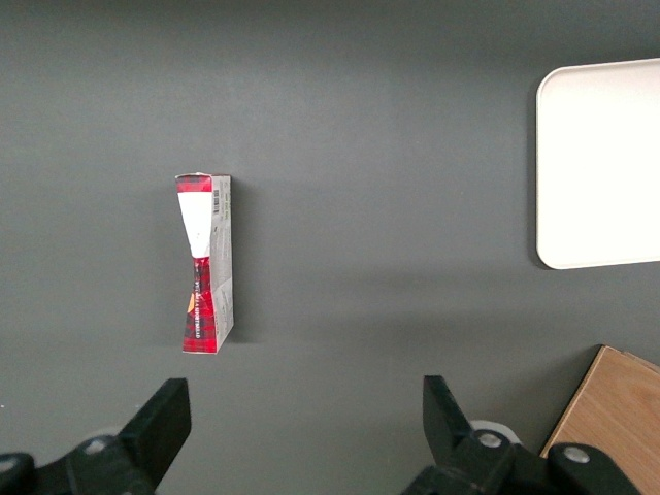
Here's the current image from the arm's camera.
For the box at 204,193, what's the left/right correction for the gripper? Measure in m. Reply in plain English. Roughly 0.127 meters left.
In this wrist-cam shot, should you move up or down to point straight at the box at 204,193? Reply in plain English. Up, toward the box at 204,193.
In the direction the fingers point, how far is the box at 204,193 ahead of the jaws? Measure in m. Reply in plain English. 0.293 meters or so.
